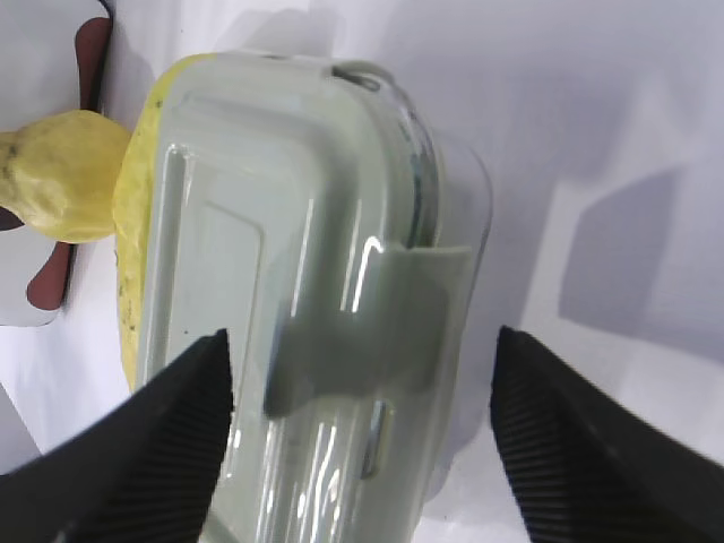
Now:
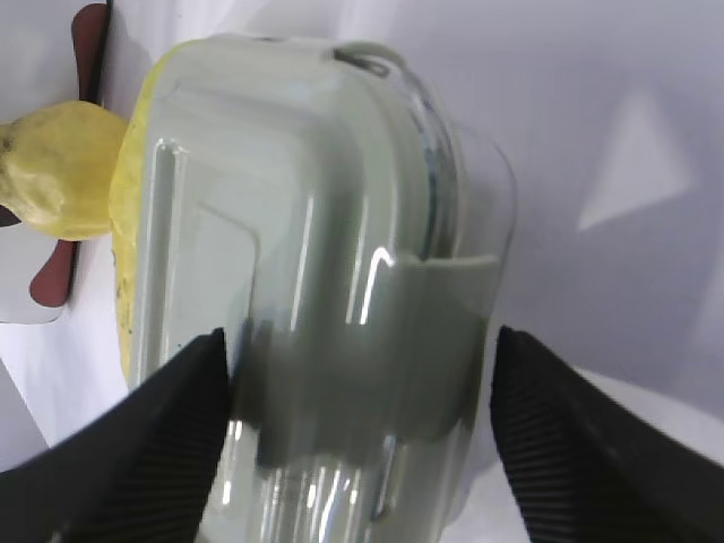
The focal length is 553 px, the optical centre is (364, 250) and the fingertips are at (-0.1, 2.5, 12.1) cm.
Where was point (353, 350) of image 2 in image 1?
[347, 325]
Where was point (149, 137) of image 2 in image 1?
[161, 143]
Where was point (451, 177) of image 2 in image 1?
[433, 177]
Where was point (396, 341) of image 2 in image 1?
[385, 316]
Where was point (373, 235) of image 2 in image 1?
[366, 227]
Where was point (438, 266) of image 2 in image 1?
[421, 253]
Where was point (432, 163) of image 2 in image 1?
[417, 166]
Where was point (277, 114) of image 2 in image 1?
[281, 122]
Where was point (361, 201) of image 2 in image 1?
[355, 198]
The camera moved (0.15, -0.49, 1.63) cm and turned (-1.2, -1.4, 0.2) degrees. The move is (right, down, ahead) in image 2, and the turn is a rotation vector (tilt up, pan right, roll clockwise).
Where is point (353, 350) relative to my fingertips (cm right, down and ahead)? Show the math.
In image 1: (347, 325)
Lens distortion: small
Corrected for the turn = (347, 325) rotated by (1.2, 1.4, -0.2) degrees = (361, 313)
Disparity in y = 313 - 350 = -37 px
Pixels from centre = 313 - 250 = 63 px
Depth = (focal length * move down - pixels from centre * move ahead) / disparity = (553 * (-0.49) - 63 * 1.63) / (-37) = (-270.97 - 102.69) / (-37) = -373.66 / (-37) = 10.1 cm
Right of the camera = (x - centre x) * depth / focal length = (353 - 364) * 10.1 / 553 = -0.2 cm
Down from the camera = (y - centre y) * depth / focal length = (350 - 250) * 10.1 / 553 = 1.8 cm
From the fingertips = (right, down, depth) - fingertips = (-0.2, 1.8, 10.1) - (-0.1, 2.5, 12.1) = (-0.1, -0.7, -2.0) cm
Between the fingers? maybe
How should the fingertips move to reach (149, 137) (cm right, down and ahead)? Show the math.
In image 1: (161, 143)
Lens distortion: small
Corrected for the turn = (161, 143) rotated by (1.2, 1.4, -0.2) degrees = (175, 133)
Disparity in x = 175 - 149 = 26 px
Pixels from centre = 175 - 364 = -189 px
Depth = (focal length * move right - pixels from centre * move ahead) / disparity = (553 * 0.15 - (-189) * 1.63) / 26 = (82.95 - (-308.07)) / 26 = 391.02 / 26 = 15.0 cm
Right of the camera = (x - centre x) * depth / focal length = (149 - 364) * 15.0 / 553 = -5.8 cm
Down from the camera = (y - centre y) * depth / focal length = (137 - 250) * 15.0 / 553 = -3.1 cm
From the fingertips = (right, down, depth) - fingertips = (-5.8, -3.1, 15.0) - (-0.1, 2.5, 12.1) = (-5.7, -5.6, 2.9) cm
Between the fingers? no
